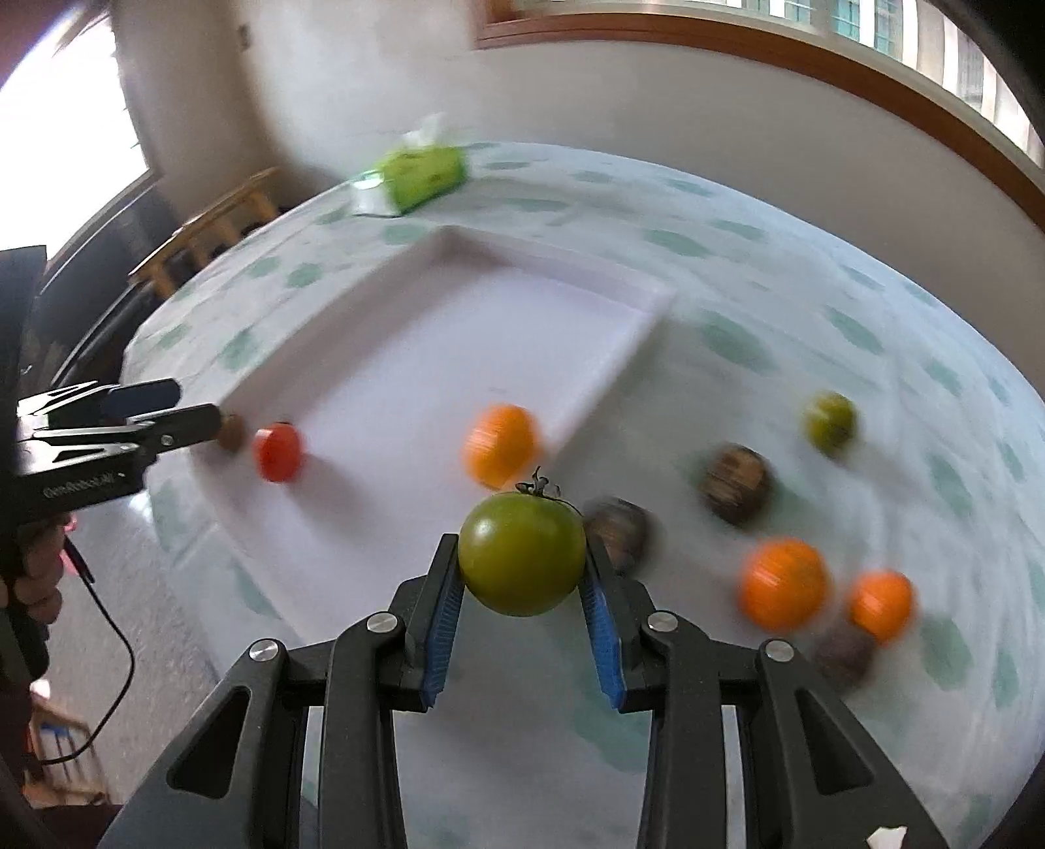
Query: If the red tomato near x=277, y=443 were pulled directly toward the orange near x=785, y=582, would it move to the right or left in the image?
Result: right
Query: From the camera's viewpoint, would 'go left of the orange near x=785, y=582' be a good hint for finding the red tomato near x=277, y=443?
Result: yes
